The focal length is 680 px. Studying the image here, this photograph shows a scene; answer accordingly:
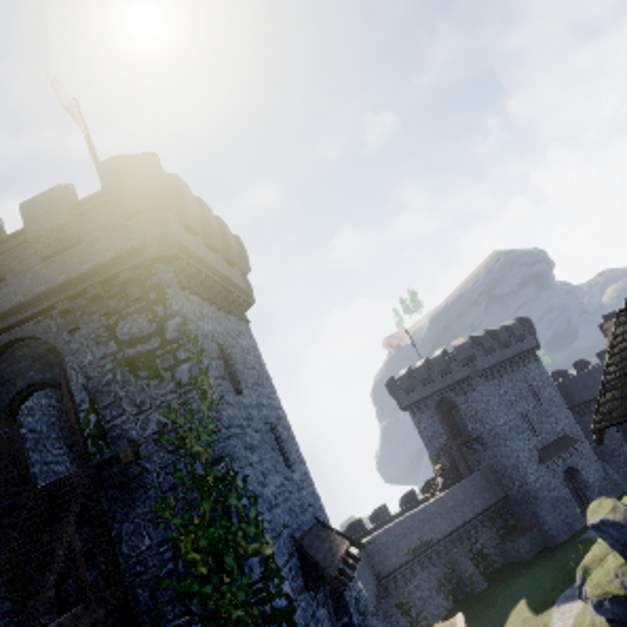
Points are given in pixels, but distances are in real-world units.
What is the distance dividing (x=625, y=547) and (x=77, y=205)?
22179 mm

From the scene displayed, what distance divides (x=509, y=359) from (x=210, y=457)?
51998 mm

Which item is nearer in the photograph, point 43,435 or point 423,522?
point 43,435

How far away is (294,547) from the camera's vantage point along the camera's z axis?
20110 millimetres

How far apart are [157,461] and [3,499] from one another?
4298 mm

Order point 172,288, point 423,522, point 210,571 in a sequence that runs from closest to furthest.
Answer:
point 210,571 < point 172,288 < point 423,522

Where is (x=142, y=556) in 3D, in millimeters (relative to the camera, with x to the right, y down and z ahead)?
(-4378, 5895, 18115)

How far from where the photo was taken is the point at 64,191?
19.0 meters

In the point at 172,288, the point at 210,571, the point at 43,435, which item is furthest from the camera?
the point at 43,435

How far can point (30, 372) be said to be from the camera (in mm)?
19719

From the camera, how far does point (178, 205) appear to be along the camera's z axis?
832 inches

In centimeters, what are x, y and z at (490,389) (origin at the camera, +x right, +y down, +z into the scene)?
(1541, 616, 6328)

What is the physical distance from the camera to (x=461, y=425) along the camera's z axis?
233 feet

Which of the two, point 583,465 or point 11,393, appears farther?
point 583,465

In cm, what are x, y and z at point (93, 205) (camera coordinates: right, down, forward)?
(-643, -316, 1902)

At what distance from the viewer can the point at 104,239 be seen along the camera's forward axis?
1892 cm

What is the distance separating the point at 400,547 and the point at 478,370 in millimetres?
16581

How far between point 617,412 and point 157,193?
57.1ft

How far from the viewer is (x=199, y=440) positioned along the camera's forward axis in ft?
60.0

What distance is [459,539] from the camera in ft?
194

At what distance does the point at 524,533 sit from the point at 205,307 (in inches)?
1841

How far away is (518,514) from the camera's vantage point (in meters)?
62.8

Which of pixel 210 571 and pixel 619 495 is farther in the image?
pixel 619 495
